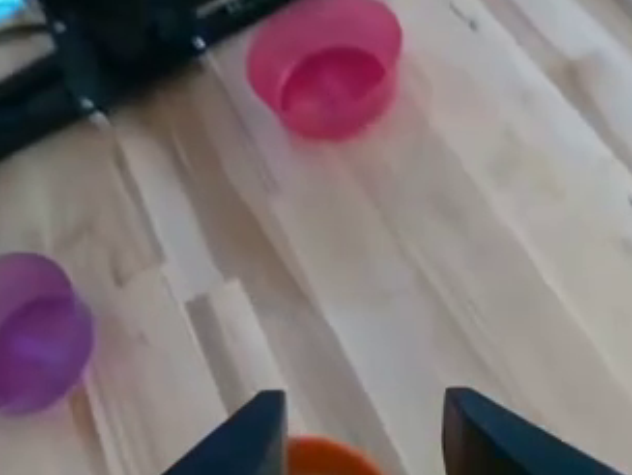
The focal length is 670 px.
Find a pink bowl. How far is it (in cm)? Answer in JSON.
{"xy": [326, 48], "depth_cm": 55.2}
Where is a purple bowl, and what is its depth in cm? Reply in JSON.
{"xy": [9, 345], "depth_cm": 50.8}
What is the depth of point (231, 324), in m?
0.471
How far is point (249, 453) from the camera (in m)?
0.081
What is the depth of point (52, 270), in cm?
50.1
